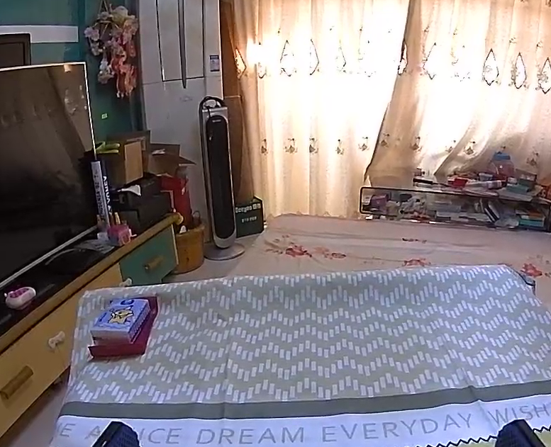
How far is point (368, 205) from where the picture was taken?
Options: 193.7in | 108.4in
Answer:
108.4in
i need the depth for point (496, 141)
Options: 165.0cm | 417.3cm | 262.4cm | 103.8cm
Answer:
262.4cm
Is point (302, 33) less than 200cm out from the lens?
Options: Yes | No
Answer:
No
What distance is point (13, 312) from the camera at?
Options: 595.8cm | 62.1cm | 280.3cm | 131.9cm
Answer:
131.9cm
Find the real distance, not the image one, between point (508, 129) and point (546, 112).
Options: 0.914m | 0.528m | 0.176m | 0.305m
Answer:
0.305m
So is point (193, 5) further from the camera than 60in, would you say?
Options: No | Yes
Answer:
Yes
